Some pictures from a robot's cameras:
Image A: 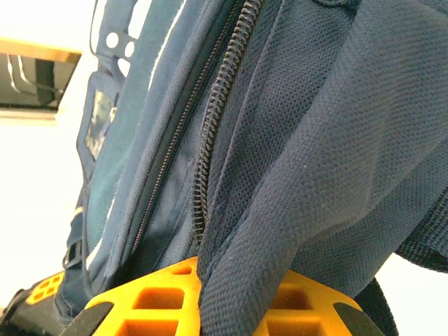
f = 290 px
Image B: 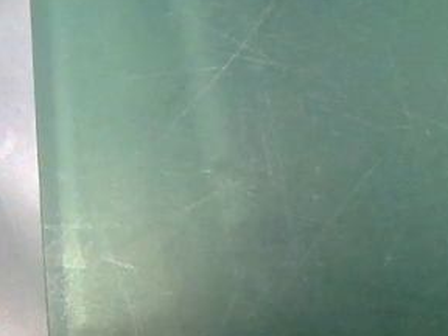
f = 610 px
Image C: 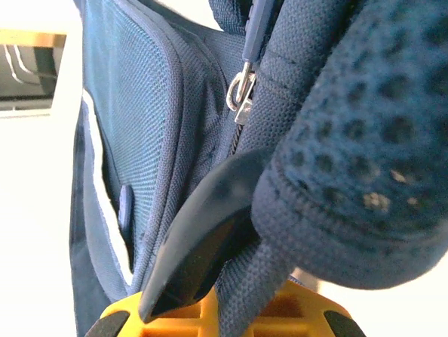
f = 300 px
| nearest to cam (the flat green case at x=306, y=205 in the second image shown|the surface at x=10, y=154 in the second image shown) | the flat green case at x=306, y=205 in the second image shown |
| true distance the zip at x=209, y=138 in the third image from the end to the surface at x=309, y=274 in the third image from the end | 5.1 cm |
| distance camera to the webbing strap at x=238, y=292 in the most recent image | 5.7 cm |
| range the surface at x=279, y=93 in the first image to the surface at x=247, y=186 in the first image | 2.4 cm |
